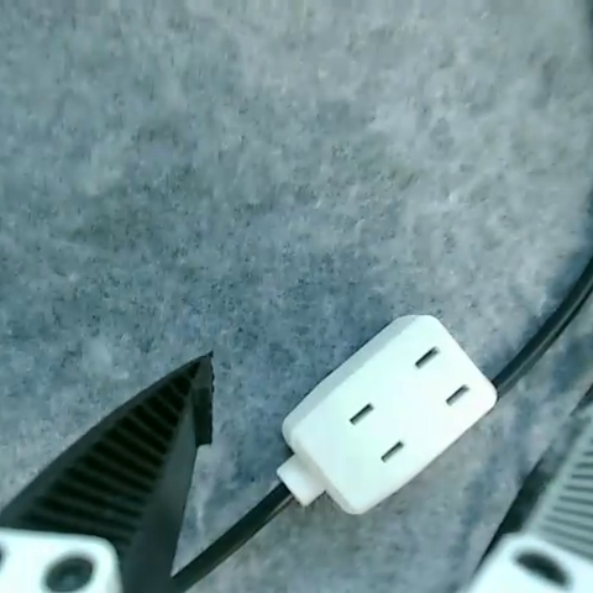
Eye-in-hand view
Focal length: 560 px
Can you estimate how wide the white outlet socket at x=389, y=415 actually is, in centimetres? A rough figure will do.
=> About 3 cm, judging by the image.
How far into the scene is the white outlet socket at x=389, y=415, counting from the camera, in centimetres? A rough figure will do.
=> It's 14 cm away.
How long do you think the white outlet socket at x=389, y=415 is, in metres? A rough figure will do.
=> Around 0.06 m, longest side.
